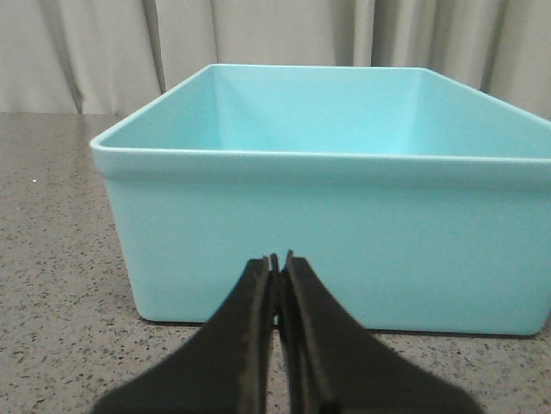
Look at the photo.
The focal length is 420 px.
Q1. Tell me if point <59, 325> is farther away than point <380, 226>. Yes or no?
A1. yes

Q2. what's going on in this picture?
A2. a light turquoise open-topped bin sits on a speckled surface in front of a pale curtain, with dark gripper fingers reaching in from the bottom.

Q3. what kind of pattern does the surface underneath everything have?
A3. it's covered in small grey and brown speckles, a bit like granite.

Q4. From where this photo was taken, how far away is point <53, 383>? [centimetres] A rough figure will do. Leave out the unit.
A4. 19

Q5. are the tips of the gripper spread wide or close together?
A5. they're close together, nearly touching.

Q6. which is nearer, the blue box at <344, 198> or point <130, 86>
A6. blue box at <344, 198>

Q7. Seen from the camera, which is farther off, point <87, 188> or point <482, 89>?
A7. point <482, 89>

